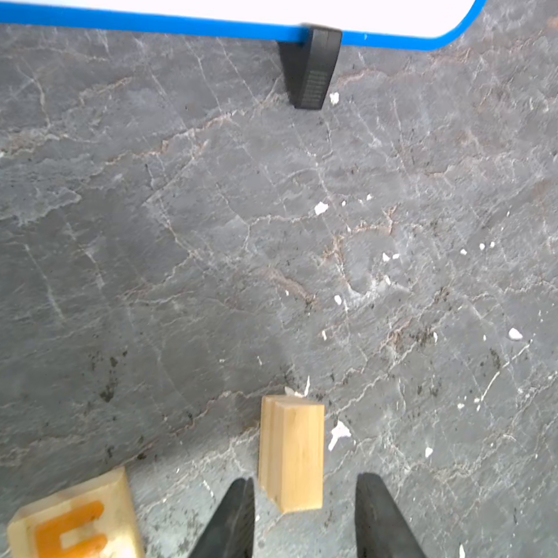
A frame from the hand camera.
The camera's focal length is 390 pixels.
how far should the hand go to the side and up or down to be in front of the wooden block near x=77, y=551

left by 2.6 inches / down by 1.0 inches

Checking: how far is the wooden block near x=77, y=551 from my camera right now?

around 4.4 inches

